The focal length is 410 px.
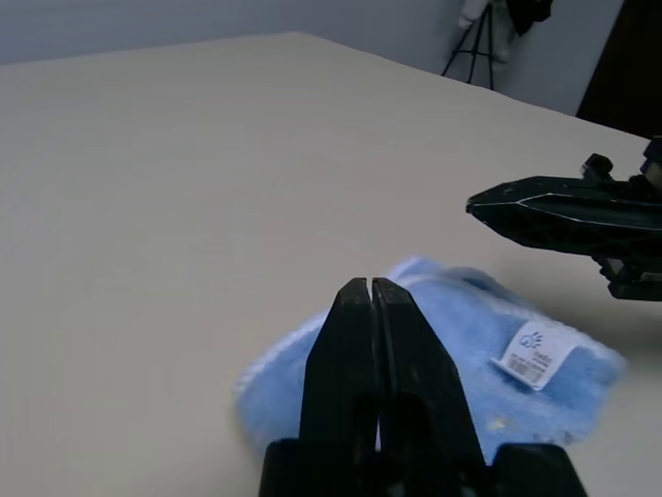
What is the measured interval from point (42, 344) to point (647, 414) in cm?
36.6

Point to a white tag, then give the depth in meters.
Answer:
[536,353], 0.213 meters

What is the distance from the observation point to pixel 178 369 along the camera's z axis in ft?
0.797

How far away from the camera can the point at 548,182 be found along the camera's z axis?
196 mm

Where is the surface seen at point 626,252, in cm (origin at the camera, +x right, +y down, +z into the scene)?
(13.6, 0.0, 18.8)

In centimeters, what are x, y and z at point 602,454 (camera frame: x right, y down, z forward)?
(14.5, 10.8, 21.8)

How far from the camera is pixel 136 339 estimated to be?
0.260 metres

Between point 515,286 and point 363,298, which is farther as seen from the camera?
point 515,286

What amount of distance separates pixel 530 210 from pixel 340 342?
137 mm

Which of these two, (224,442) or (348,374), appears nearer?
(348,374)

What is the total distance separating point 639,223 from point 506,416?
0.108 metres

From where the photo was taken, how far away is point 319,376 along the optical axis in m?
0.081

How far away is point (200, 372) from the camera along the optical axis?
242 millimetres

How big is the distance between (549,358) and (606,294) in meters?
0.145

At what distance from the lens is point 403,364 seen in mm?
81

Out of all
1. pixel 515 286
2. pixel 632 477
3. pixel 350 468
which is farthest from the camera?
pixel 515 286

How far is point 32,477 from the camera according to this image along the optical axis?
7.63 inches

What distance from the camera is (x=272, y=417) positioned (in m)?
0.209
